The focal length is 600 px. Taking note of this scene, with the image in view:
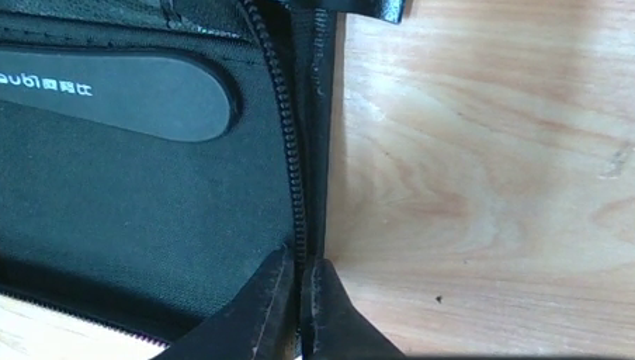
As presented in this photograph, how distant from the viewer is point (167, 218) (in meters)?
0.158

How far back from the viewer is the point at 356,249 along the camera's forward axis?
0.148 m

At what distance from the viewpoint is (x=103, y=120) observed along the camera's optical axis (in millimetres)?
145

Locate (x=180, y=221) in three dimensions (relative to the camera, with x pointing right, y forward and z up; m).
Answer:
(-0.036, 0.157, -0.011)

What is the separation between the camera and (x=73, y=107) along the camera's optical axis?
145mm

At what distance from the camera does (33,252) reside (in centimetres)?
18.0

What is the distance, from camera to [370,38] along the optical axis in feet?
0.403

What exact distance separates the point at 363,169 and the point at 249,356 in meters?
0.064

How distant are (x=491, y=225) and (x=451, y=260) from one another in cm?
1.4

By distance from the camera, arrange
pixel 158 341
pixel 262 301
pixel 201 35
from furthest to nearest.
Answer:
pixel 158 341 → pixel 201 35 → pixel 262 301

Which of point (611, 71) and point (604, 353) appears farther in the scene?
point (604, 353)

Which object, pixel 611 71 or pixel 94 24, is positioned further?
pixel 94 24

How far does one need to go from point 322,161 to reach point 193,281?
5.6 centimetres

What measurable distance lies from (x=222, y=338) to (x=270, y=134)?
0.187 ft

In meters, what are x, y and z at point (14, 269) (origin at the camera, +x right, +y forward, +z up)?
(-0.094, 0.187, -0.028)

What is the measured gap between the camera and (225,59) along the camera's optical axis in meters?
0.130

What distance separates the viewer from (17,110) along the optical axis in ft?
0.508

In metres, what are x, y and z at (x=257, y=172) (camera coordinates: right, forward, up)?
(-0.014, 0.142, 0.002)

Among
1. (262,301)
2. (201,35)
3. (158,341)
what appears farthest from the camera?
(158,341)

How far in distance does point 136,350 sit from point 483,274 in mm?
117

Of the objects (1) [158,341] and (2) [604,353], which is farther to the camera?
(1) [158,341]

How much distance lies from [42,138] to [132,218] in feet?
0.101

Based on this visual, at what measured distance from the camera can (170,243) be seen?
16.2 centimetres
